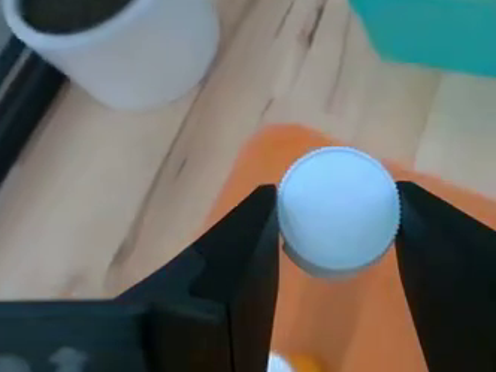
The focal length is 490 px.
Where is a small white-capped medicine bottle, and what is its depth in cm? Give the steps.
Location: (339, 203)
Edge pixels: (338, 147), (338, 277)
Apparent span = 277 - 147 = 130 px
Real span: about 2.6 cm
Distance = focal length * real span / apparent span = 490 * 2.6 / 130 = 9.8 cm
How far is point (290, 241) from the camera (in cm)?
9.8
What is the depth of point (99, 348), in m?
0.036
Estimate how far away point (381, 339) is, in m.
0.214
